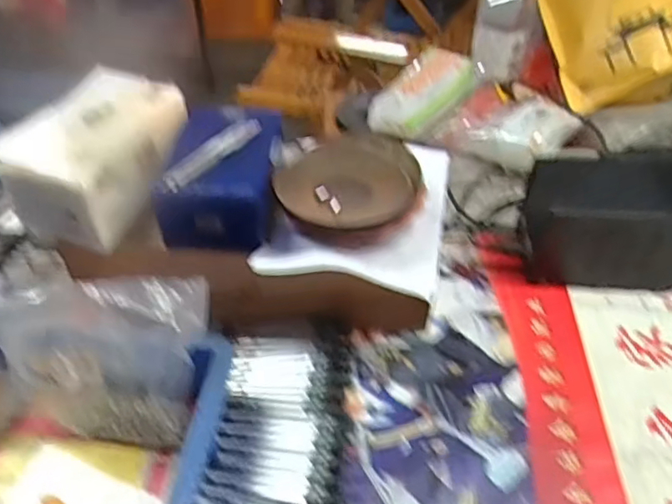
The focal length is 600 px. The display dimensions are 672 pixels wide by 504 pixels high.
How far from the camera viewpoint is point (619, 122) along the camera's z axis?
77.5cm

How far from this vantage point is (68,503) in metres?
0.45

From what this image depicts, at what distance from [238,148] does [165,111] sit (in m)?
0.08

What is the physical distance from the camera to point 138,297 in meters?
0.42

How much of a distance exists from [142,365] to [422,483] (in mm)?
237

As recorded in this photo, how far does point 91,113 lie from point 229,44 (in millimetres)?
2087

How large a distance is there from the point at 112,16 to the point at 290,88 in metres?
0.47

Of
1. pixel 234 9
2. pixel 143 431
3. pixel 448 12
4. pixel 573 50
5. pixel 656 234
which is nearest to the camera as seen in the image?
pixel 143 431

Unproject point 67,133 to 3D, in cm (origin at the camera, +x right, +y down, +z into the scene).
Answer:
(-22.2, -9.7, 49.0)

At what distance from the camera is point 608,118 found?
2.572 ft

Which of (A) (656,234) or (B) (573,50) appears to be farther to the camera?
(B) (573,50)

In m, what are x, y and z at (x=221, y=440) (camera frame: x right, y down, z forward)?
(-0.093, 0.153, 0.487)

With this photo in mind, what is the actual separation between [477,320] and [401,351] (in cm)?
8.5

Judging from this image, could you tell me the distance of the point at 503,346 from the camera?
56.3 centimetres

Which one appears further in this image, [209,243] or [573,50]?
[573,50]

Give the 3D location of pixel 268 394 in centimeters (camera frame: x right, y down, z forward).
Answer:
(-5.8, 12.3, 51.6)

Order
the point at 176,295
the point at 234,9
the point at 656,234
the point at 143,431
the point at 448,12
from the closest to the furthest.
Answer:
the point at 176,295
the point at 143,431
the point at 656,234
the point at 448,12
the point at 234,9

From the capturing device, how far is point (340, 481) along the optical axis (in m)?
0.47

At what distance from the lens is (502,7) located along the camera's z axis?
83.3 centimetres

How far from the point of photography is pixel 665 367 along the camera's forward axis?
548 millimetres

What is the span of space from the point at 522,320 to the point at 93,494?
404mm

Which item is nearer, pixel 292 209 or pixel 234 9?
pixel 292 209

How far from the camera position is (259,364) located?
0.54 m
